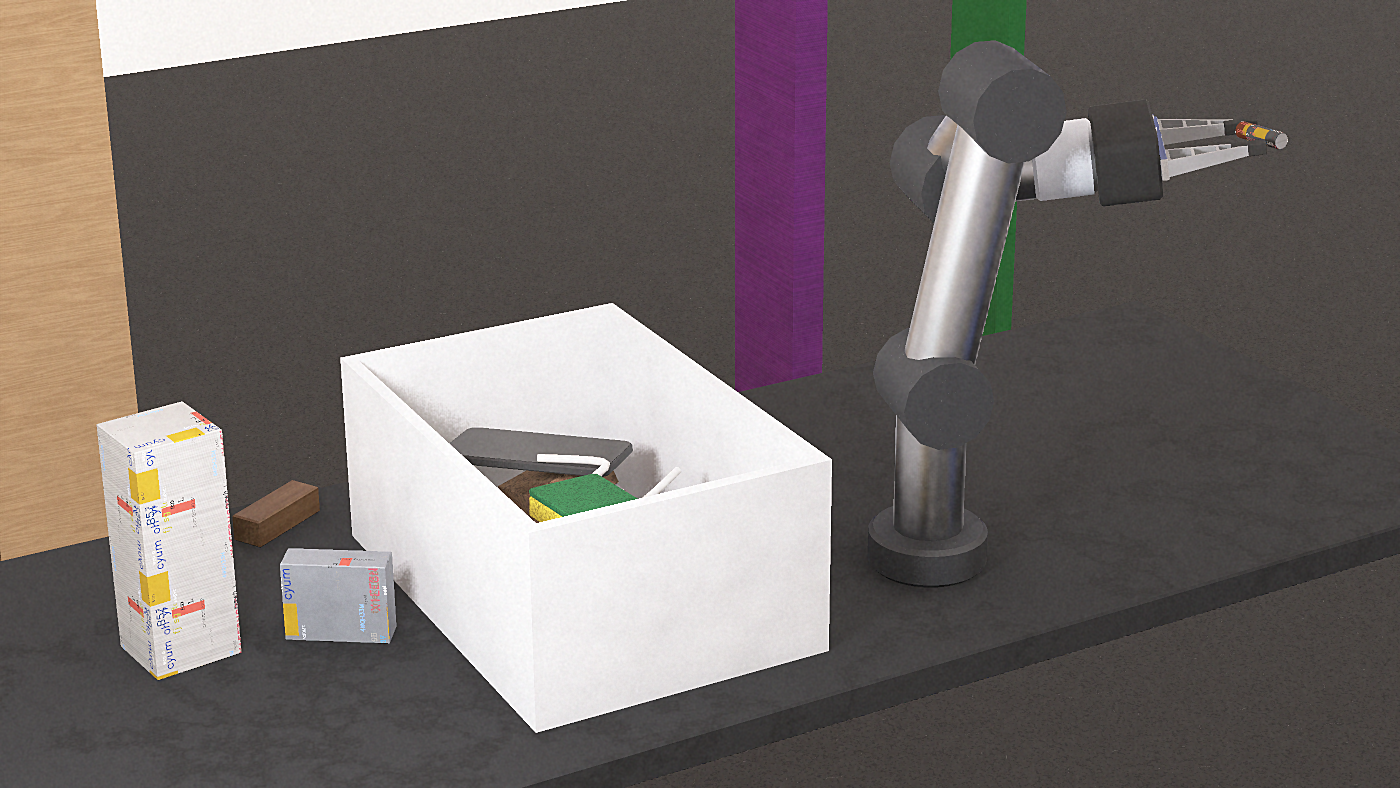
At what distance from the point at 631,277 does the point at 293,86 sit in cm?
164.9

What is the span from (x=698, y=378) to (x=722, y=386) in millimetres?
31

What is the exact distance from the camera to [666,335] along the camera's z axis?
16.307 feet

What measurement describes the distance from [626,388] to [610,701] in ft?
1.287

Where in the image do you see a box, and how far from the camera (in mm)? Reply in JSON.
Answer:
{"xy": [338, 595], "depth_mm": 2046}

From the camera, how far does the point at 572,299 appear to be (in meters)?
5.149

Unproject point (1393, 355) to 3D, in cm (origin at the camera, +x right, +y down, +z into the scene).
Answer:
(132.5, -7.4, 485.9)

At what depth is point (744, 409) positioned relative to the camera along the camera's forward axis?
2069mm

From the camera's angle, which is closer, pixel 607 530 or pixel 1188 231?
pixel 607 530

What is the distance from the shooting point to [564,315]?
2.258m

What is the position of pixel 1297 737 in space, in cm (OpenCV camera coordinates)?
(84.3, 48.5, 358.8)

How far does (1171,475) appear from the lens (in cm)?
234.3

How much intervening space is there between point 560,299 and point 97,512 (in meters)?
1.897

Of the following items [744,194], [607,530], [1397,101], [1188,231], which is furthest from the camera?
[1397,101]

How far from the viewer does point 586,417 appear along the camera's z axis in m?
2.301

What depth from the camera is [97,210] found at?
10.528ft

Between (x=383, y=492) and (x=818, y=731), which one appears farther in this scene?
(x=818, y=731)

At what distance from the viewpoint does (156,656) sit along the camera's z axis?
2000 mm
